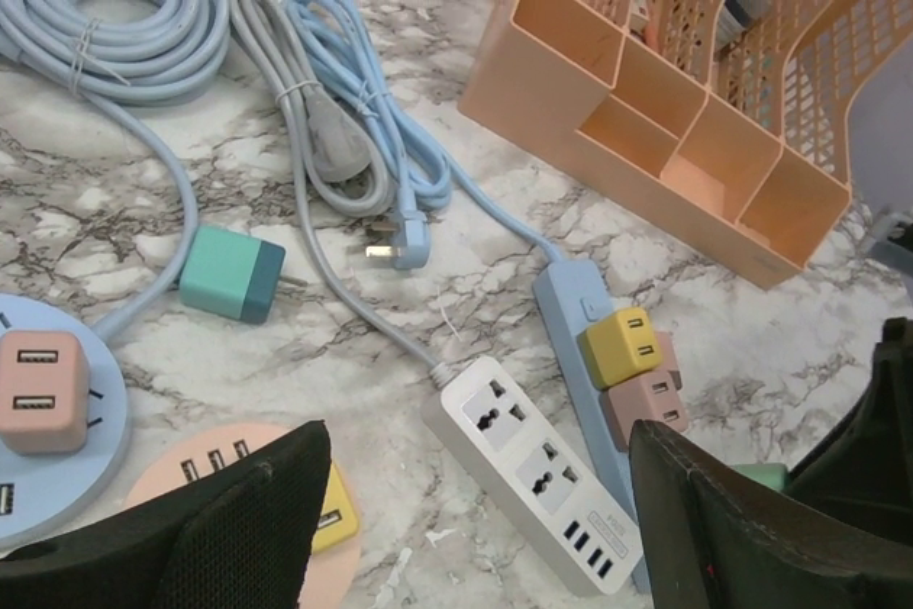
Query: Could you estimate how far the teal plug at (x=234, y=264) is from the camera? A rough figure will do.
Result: 0.33 meters
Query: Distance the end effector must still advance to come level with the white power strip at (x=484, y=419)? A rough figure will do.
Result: 0.13 meters
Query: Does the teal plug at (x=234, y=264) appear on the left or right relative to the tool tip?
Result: Left
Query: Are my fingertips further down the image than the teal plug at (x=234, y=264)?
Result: Yes
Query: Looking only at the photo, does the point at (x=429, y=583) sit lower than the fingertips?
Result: Yes
